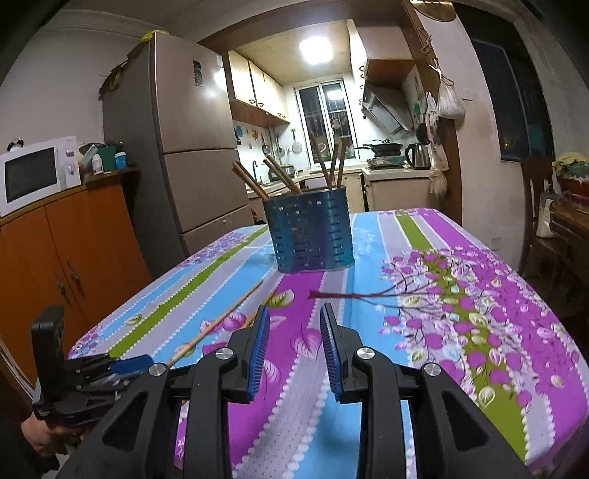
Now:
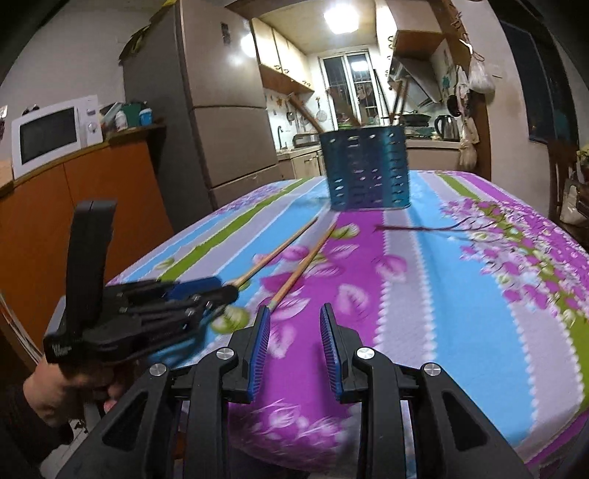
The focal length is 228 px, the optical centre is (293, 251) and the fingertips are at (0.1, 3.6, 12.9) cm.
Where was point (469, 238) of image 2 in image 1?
[398, 305]
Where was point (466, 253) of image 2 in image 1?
[387, 325]
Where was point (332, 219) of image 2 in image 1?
[275, 282]
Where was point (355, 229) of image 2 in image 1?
[290, 297]
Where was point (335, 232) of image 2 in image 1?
[272, 299]
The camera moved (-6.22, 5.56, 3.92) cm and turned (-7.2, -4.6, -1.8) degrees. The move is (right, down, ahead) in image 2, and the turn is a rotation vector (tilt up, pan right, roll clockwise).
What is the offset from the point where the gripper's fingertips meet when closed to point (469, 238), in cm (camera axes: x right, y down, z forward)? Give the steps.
In image 1: (398, 305)
Lens distortion: too large to triangulate
Depth by eye ≈ 21.4 cm
Right of the camera ≈ 21.4 cm
Down from the camera ≈ -1.5 cm
From the fingertips = (right, down, depth) − fingertips = (21.4, -1.5, 21.4) − (0.1, 3.6, 12.9) = (21.3, -5.1, 8.5) cm
Would closing now pinch that exact spot? no
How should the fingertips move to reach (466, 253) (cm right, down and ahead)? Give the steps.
In image 1: (387, 325)
Lens distortion: too large to triangulate
Depth by eye ≈ 19.2 cm
Right of the camera ≈ 18.5 cm
Down from the camera ≈ 0.2 cm
From the fingertips = (right, down, depth) − fingertips = (18.5, 0.2, 19.2) − (0.1, 3.6, 12.9) = (18.4, -3.4, 6.3) cm
Would closing now pinch that exact spot? no
